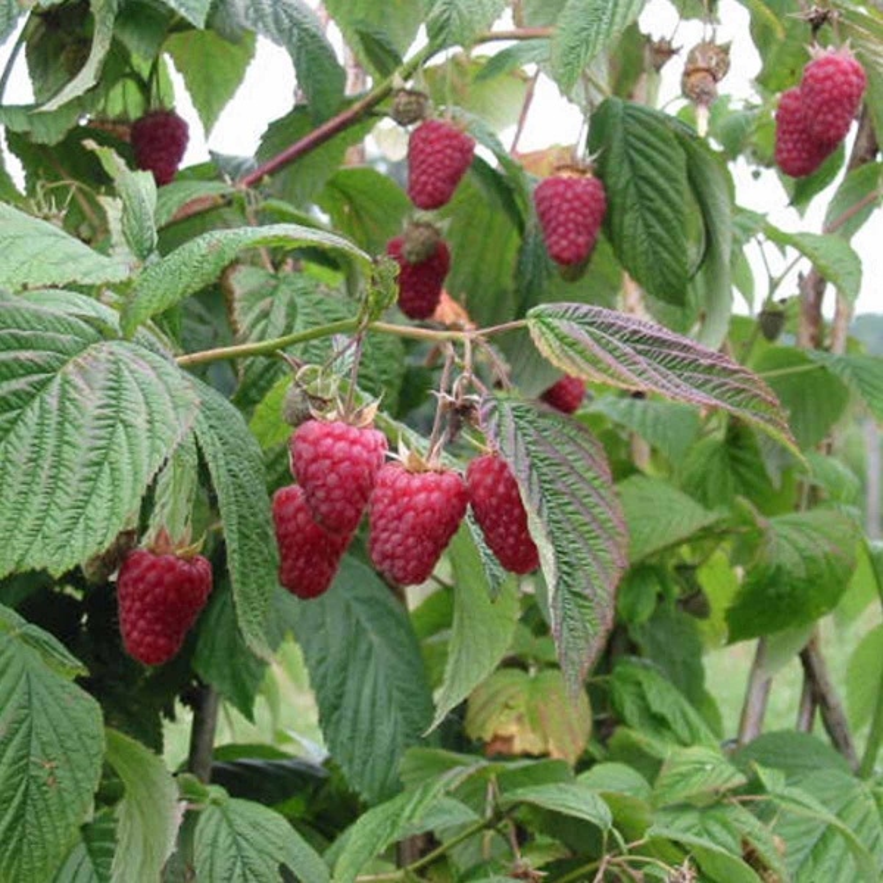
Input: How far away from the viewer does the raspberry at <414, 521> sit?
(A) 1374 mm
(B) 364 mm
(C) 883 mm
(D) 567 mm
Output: D
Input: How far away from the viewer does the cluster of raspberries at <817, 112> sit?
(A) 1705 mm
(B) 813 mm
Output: B
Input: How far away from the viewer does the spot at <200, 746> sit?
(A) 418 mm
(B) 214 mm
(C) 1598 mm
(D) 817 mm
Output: D
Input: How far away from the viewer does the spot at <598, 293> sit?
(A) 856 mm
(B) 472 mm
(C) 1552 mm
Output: A
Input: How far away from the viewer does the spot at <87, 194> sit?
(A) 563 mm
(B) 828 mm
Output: B
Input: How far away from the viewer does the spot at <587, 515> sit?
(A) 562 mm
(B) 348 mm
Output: A
